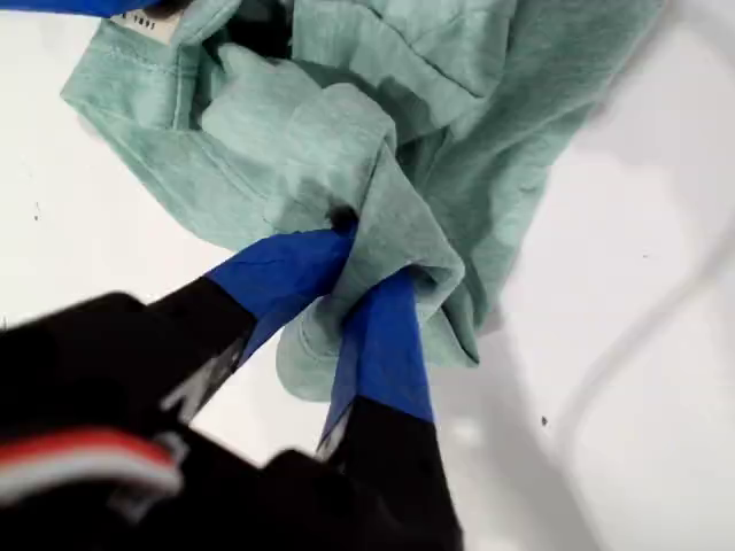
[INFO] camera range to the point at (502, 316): 21 cm
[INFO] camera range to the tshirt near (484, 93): 18 cm
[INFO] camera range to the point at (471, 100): 19 cm
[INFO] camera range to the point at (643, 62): 17 cm
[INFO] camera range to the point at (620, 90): 18 cm
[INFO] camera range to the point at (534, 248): 20 cm
